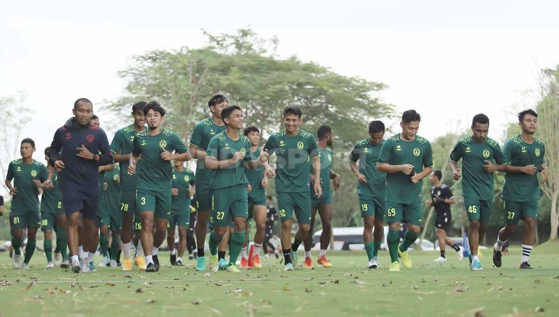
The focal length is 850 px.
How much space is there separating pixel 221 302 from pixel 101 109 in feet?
120

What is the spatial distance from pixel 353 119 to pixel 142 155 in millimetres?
30126

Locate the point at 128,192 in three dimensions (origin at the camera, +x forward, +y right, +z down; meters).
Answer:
(13.77, -2.44, 0.55)

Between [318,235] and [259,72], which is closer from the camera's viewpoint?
[259,72]

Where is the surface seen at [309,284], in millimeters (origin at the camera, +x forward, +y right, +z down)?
(9219, 320, 1362)

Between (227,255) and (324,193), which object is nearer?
(324,193)

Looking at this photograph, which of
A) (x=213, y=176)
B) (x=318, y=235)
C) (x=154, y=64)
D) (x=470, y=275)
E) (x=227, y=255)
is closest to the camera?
(x=470, y=275)

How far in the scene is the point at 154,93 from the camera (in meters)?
41.4

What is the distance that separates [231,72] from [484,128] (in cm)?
2857

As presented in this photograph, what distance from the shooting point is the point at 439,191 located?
21906 mm

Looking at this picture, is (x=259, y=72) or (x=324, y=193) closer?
(x=324, y=193)

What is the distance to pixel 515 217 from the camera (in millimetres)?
13375

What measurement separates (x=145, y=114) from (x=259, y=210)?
239 centimetres

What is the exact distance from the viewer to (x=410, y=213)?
12.6m

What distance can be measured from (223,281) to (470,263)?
481 centimetres

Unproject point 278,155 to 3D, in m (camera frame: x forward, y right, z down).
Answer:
(13.80, -0.01, -0.04)

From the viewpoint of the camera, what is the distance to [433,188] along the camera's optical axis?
73.6 feet

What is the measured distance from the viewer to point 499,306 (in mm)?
6551

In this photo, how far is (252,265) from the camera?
1532cm

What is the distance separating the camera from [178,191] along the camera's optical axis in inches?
707

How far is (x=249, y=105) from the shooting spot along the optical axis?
41.5 m

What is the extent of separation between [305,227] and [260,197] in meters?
0.95

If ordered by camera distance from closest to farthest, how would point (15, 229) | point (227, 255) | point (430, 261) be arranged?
1. point (15, 229)
2. point (430, 261)
3. point (227, 255)
